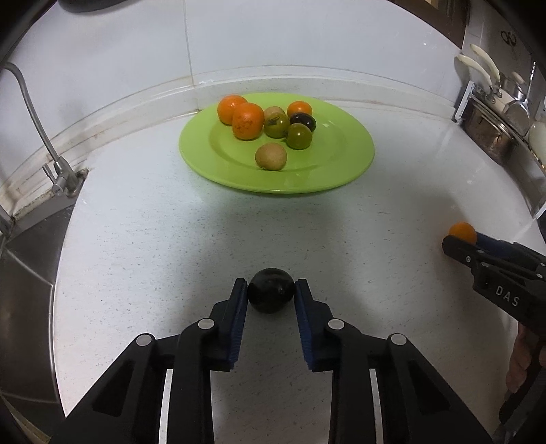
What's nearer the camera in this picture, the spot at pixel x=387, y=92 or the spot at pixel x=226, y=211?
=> the spot at pixel x=226, y=211
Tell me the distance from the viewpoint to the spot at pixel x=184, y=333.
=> 7.0cm
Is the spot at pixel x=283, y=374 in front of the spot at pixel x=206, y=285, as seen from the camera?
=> yes
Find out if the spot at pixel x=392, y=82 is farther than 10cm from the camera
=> yes
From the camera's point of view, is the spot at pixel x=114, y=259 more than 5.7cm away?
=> yes
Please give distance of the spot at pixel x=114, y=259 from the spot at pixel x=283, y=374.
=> 15.6cm
